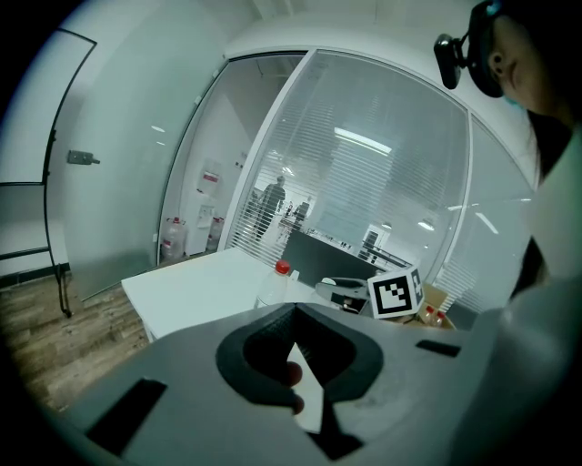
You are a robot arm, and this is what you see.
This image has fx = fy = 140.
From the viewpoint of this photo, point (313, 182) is 71.3 cm away.
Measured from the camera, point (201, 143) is 134.2 cm away.
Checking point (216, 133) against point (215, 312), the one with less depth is point (215, 312).
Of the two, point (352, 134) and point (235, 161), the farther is point (235, 161).
